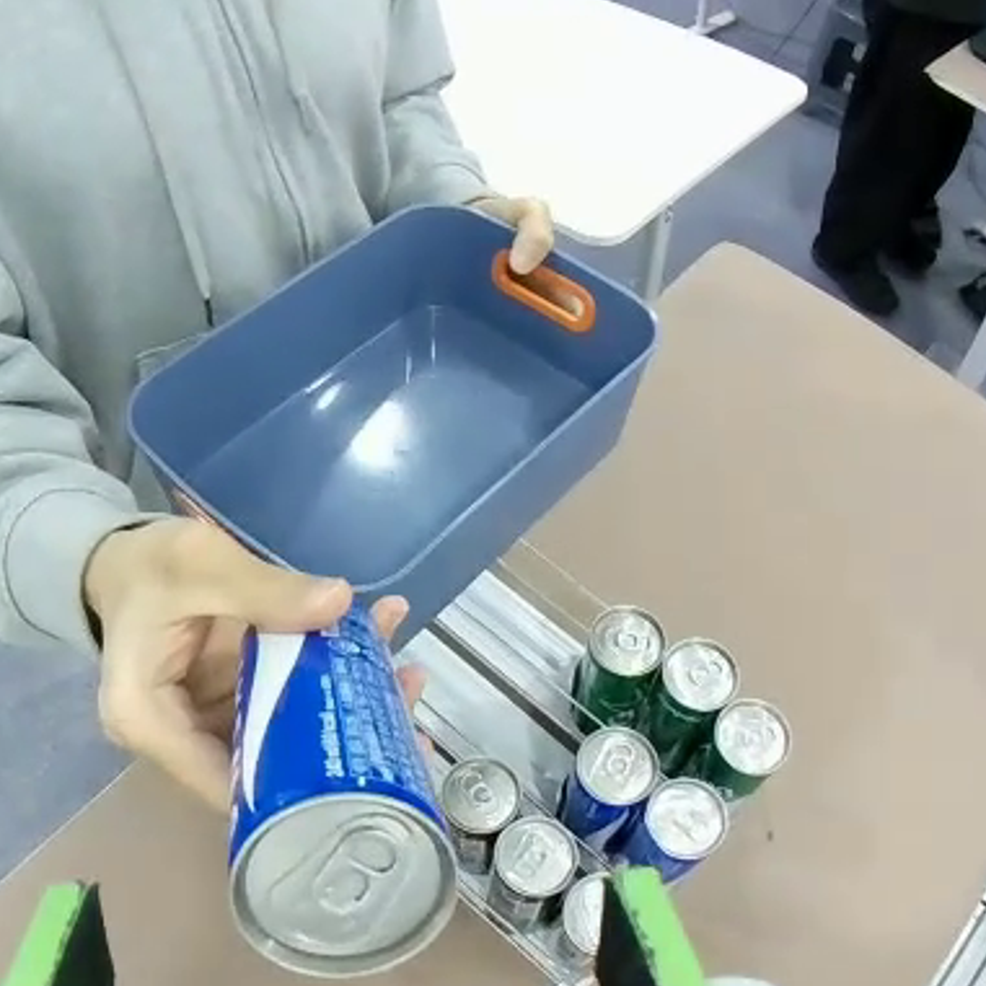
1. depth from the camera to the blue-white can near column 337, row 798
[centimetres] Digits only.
20.5
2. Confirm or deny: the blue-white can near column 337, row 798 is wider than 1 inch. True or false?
true
